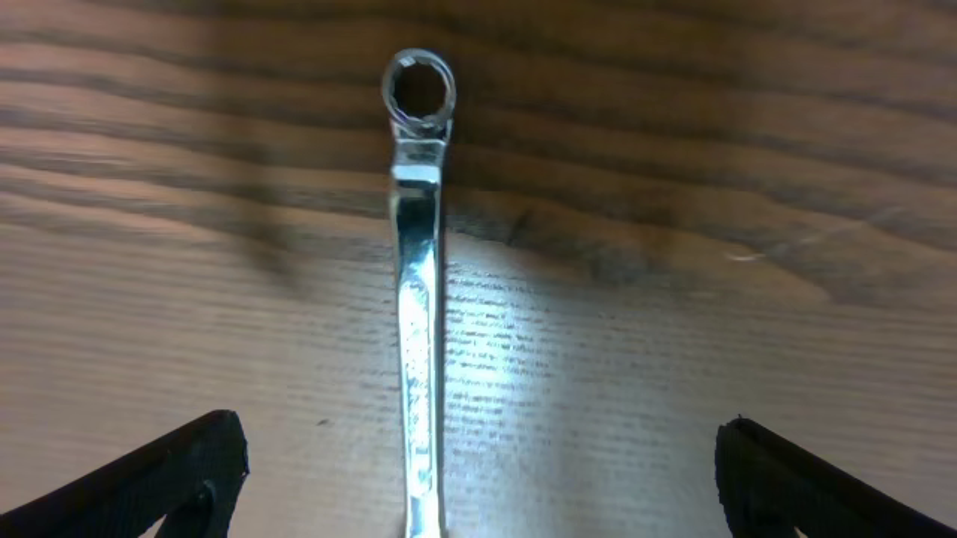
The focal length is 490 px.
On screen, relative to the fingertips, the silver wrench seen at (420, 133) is higher.
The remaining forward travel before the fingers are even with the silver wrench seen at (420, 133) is 3.7 centimeters.
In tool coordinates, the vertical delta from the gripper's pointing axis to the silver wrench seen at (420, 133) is 5.2 centimeters up.
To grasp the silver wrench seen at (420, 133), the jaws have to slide left.
